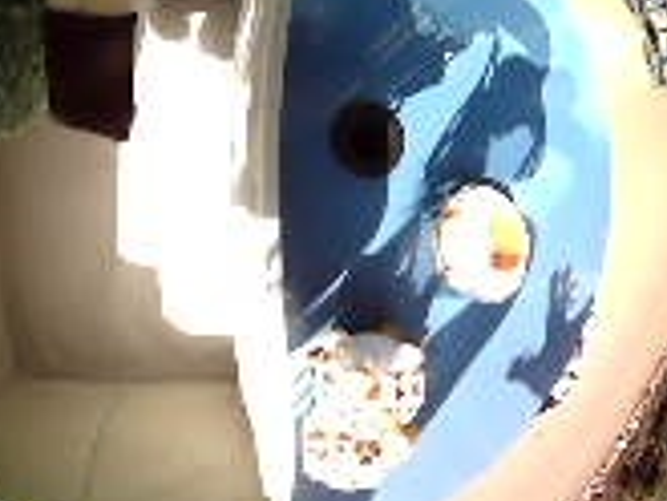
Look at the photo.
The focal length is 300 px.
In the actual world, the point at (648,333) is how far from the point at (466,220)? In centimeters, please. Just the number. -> 420.5
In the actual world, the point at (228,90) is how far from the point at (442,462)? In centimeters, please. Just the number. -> 50.9
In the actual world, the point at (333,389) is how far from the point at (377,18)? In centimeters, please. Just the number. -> 35.1
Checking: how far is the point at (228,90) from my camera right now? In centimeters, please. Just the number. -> 21.8
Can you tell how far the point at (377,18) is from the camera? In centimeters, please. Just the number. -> 25.4
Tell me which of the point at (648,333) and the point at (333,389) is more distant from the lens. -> point at (648,333)
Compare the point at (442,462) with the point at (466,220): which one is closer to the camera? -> point at (466,220)
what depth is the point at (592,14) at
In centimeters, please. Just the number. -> 149.7
